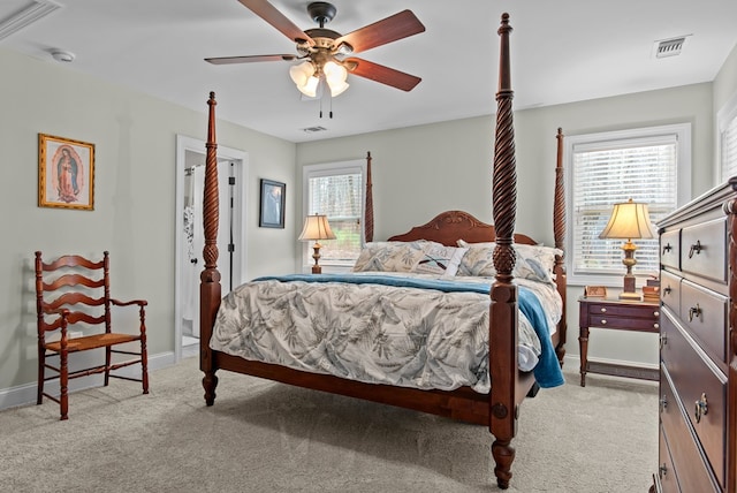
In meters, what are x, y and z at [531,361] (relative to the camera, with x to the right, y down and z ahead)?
(0.78, 0.55, 2.11)

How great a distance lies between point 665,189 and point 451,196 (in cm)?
188

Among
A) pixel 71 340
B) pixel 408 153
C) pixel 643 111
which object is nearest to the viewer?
pixel 71 340

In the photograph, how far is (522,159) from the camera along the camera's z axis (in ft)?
14.1

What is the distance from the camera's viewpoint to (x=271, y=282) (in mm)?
2914

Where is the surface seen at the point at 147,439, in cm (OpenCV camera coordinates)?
(-124, 108, 248)

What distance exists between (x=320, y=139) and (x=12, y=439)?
4130 millimetres

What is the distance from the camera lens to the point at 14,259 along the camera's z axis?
3080 mm

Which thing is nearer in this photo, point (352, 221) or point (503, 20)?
point (503, 20)

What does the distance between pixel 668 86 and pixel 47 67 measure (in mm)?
4874

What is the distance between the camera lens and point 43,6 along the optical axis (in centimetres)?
247

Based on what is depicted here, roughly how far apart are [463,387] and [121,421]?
2.13 metres

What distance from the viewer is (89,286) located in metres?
3.37

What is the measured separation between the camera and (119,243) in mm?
3727

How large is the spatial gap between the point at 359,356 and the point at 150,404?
166 cm

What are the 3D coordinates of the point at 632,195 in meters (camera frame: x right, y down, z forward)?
(2.31, -0.45, 3.88)

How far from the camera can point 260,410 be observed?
294 centimetres

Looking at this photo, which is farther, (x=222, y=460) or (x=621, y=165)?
(x=621, y=165)

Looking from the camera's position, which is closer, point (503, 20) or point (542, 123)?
point (503, 20)

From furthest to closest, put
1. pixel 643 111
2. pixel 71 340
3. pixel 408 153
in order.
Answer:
pixel 408 153 → pixel 643 111 → pixel 71 340

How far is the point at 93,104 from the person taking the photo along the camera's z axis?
354 centimetres

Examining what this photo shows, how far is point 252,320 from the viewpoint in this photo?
9.29ft

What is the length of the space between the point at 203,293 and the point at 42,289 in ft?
3.75
